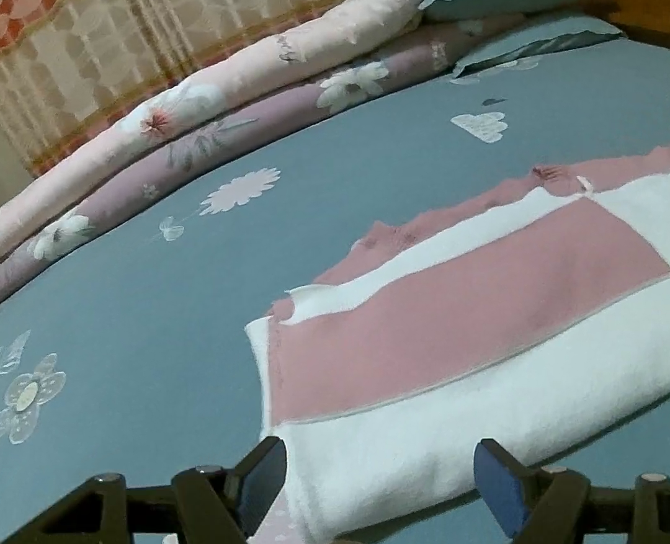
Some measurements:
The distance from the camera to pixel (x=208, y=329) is 47.0 cm.
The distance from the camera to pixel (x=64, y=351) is 58.8 cm.
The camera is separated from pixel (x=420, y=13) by 87.0 cm.
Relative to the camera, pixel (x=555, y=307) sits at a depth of 29.3 cm.
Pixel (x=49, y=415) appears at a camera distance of 47.6 cm.
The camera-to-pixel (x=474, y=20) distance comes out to 89.0 cm.
